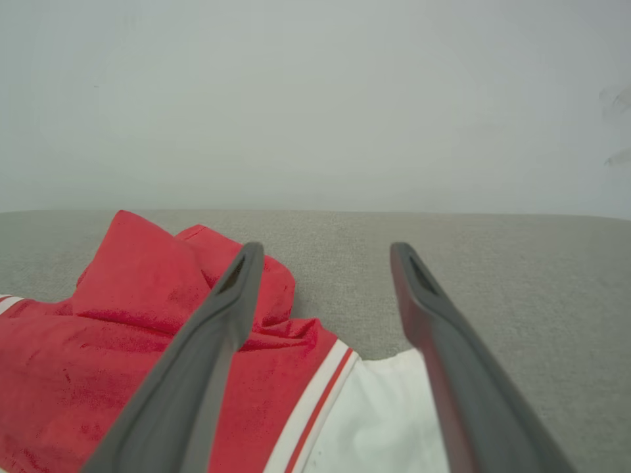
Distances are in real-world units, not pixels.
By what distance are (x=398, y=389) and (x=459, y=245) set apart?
7.38 inches

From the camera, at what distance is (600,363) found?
0.677ft

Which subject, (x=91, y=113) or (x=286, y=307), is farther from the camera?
(x=91, y=113)

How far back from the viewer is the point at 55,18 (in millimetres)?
504

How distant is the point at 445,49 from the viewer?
1.441 ft

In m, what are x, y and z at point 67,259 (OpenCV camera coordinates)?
(-0.278, 0.026, 0.361)

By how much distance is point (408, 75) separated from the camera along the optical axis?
0.464 meters

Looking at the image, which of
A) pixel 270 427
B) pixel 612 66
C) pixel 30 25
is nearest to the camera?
pixel 270 427

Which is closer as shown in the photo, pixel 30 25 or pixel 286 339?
pixel 286 339

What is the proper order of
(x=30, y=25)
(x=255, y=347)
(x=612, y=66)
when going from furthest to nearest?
1. (x=30, y=25)
2. (x=612, y=66)
3. (x=255, y=347)

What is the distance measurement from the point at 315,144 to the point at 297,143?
0.100 feet

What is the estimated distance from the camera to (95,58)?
20.75 inches

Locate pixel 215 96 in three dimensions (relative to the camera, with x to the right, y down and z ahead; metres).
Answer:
(-0.164, -0.230, 0.527)

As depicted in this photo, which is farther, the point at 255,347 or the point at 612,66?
the point at 612,66

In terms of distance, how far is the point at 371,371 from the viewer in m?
0.210

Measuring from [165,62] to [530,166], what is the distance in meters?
0.610

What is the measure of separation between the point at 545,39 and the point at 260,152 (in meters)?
0.452

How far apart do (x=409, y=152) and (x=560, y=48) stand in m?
0.241

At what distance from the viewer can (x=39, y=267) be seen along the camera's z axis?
35.2cm

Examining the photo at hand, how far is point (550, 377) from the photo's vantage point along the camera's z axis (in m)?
0.201

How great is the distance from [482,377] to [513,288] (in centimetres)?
24.9

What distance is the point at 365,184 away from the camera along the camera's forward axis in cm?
56.3

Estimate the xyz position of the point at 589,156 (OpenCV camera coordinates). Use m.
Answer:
(0.426, -0.125, 0.475)
